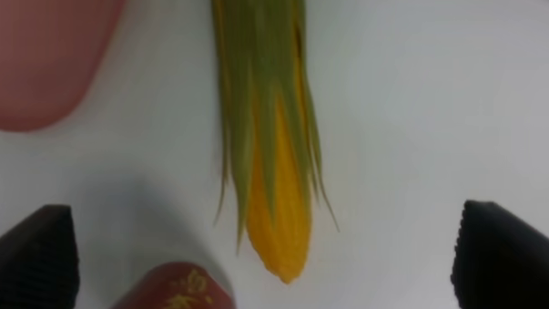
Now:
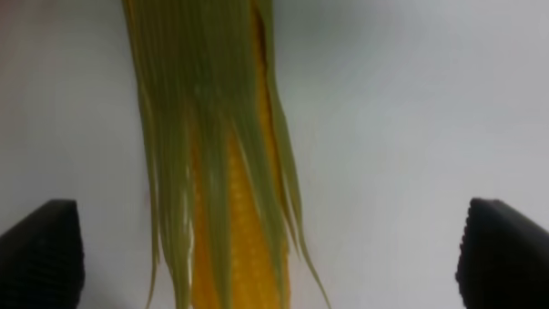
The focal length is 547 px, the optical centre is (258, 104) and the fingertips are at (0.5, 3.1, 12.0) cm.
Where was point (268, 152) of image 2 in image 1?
[299, 116]
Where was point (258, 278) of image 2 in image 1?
[291, 197]
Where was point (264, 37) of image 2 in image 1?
[300, 41]
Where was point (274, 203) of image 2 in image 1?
[303, 149]
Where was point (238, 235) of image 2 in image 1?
[280, 166]
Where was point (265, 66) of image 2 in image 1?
[300, 59]
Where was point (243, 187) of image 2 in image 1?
[284, 133]
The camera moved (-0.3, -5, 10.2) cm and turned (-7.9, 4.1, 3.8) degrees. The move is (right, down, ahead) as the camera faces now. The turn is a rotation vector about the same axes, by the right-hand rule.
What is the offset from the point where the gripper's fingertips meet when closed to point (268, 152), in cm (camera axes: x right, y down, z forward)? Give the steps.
In image 1: (299, 116)
Lens distortion: small
With the camera's turn undone = (299, 116) rotated by (7.9, -4.1, -3.8) degrees = (258, 39)
Shift in y = 39 - 152 = -113 px
Pixels from centre = 39 - 104 = -65 px
Depth = (focal length * move down - pixels from centre * move ahead) / shift = (547 * (-5) - (-65) * 10.2) / (-113) = (-2735 - (-663)) / (-113) = -2072 / (-113) = 18.3 cm
Right of the camera = (x - centre x) * depth / focal length = (268 - 258) * 18.3 / 547 = 0.3 cm
Down from the camera = (y - centre y) * depth / focal length = (152 - 104) * 18.3 / 547 = 1.6 cm
From the fingertips = (right, down, depth) - fingertips = (0.3, 1.6, 18.3) - (0.5, 3.1, 12.0) = (-0.2, -1.5, 6.3) cm
Between the fingers? no
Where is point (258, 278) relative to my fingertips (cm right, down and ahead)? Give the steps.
In image 1: (291, 197)
Lens distortion: small
With the camera's turn undone = (291, 197) rotated by (7.9, -4.1, -3.8) degrees = (255, 120)
Shift in y = 120 - 278 = -158 px
Pixels from centre = 120 - 104 = 16 px
Depth = (focal length * move down - pixels from centre * move ahead) / shift = (547 * (-5) - 16 * 10.2) / (-158) = (-2735 - 163.2) / (-158) = -2898.2 / (-158) = 18.3 cm
Right of the camera = (x - centre x) * depth / focal length = (258 - 258) * 18.3 / 547 = 0.0 cm
Down from the camera = (y - centre y) * depth / focal length = (278 - 104) * 18.3 / 547 = 5.8 cm
From the fingertips = (right, down, depth) - fingertips = (0.0, 5.8, 18.3) - (0.5, 3.1, 12.0) = (-0.5, 2.7, 6.3) cm
Between the fingers? no
